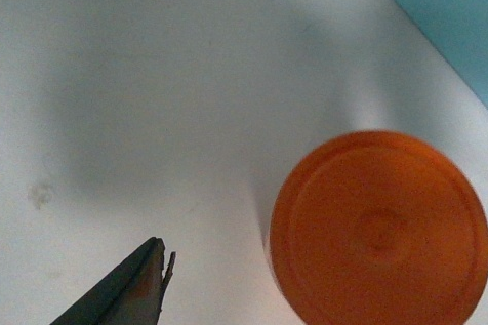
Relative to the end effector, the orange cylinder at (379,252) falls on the right.
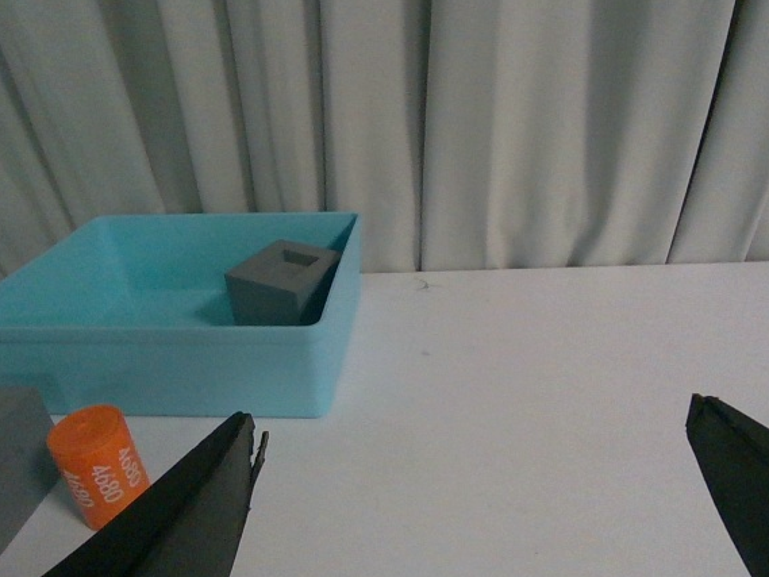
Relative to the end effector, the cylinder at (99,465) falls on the left.
